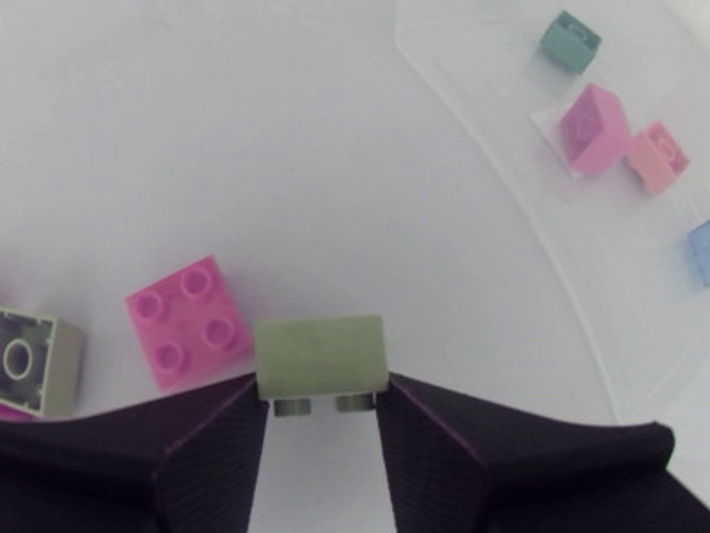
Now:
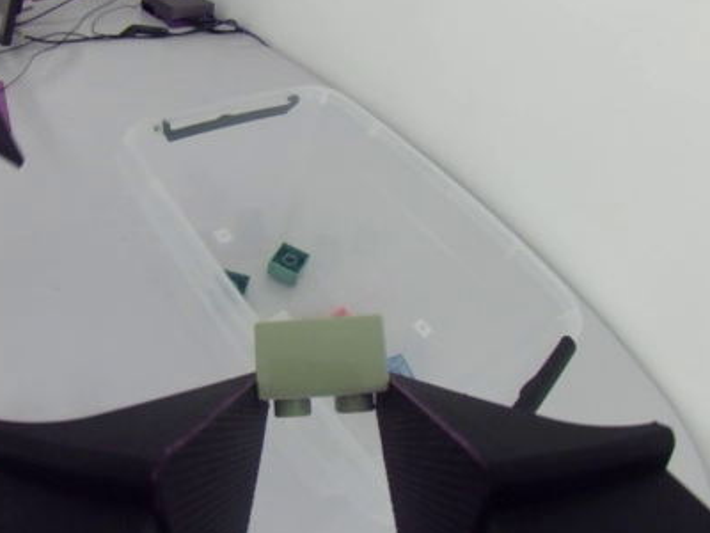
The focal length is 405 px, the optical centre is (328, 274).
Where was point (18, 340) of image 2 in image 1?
[72, 98]
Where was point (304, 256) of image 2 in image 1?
[595, 38]
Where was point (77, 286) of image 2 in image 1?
[200, 17]
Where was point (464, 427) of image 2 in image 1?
on the gripper
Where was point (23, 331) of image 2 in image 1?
[85, 84]
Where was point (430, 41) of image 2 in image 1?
out of view
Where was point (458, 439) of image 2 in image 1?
on the gripper
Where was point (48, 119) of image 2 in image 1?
out of view
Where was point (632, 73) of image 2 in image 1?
out of view
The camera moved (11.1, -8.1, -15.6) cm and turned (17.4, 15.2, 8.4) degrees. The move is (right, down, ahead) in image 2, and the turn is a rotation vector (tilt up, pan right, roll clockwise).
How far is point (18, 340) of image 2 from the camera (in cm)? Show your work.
In image 1: (72, 98)
Lens distortion: too large to triangulate
Estimated depth: about 29.0 cm
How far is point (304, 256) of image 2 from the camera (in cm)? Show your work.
In image 1: (595, 38)
Lens distortion: too large to triangulate
Estimated depth: about 40.2 cm
